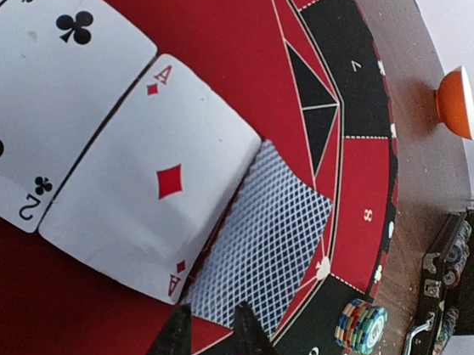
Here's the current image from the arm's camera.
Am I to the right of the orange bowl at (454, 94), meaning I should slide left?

no

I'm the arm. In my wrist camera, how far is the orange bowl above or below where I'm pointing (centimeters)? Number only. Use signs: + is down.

-6.2

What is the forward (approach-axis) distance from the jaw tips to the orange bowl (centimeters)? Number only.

25.7

